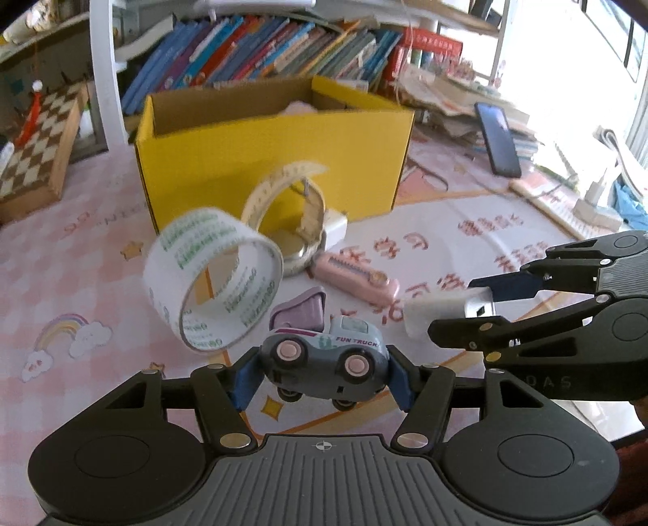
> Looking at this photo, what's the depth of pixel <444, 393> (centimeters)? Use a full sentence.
From the lens, pixel <444, 393> is about 7.9 centimeters away.
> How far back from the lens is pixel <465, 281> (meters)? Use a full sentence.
From the viewpoint of this photo, pixel <465, 281> is 0.266 meters away.
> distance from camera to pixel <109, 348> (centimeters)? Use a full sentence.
From where the picture was taken, pixel <109, 348> is about 18.2 centimeters away.
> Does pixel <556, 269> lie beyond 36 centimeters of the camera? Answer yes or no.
No.
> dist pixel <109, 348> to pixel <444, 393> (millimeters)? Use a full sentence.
Measured point to point, pixel <109, 348> and pixel <444, 393> are 224 millimeters apart.
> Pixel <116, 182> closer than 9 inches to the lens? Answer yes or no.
No.
